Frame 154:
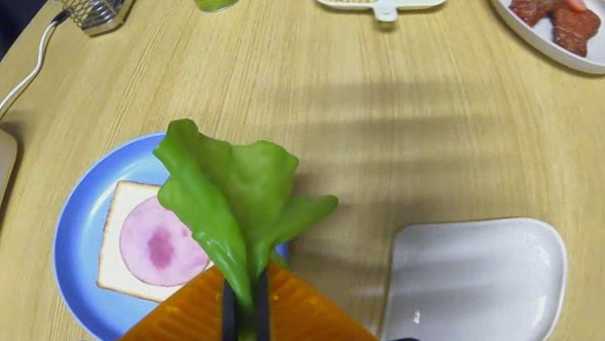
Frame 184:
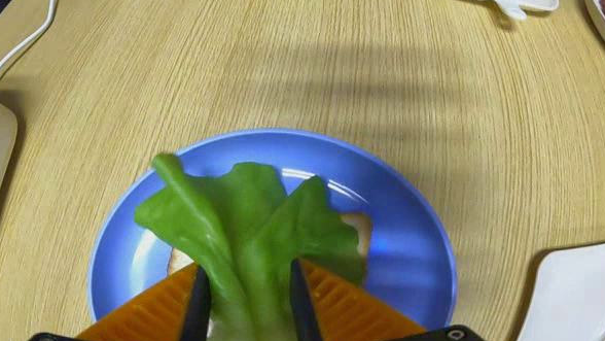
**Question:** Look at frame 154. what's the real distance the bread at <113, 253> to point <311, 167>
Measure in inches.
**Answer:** 6.8 inches

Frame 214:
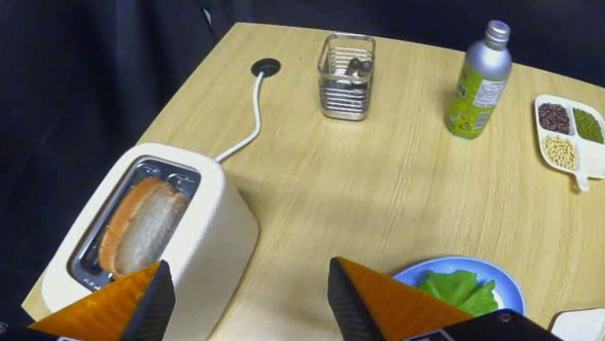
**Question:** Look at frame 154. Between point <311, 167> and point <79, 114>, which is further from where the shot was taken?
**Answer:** point <79, 114>

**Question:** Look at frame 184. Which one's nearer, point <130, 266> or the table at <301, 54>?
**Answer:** point <130, 266>

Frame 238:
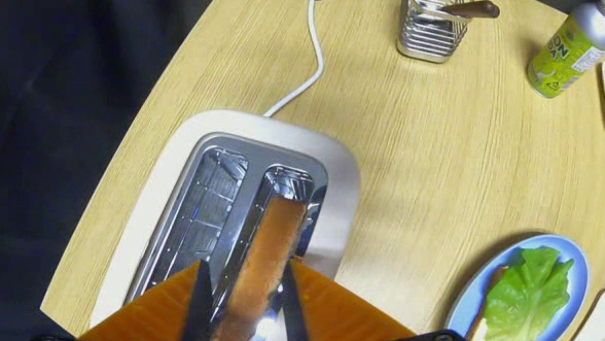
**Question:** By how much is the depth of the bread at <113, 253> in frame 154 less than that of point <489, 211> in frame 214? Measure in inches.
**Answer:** 6.8 inches

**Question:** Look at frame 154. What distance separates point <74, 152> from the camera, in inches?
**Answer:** 12.3 inches

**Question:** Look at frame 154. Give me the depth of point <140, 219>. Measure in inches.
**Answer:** 9.1 inches

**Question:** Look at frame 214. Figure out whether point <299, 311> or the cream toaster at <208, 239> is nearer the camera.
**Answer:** the cream toaster at <208, 239>

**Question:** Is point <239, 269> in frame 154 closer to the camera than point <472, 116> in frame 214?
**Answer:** yes

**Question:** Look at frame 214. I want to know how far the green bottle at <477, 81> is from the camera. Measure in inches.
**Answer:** 14.3 inches

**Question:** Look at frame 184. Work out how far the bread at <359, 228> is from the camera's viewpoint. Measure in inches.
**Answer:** 7.1 inches

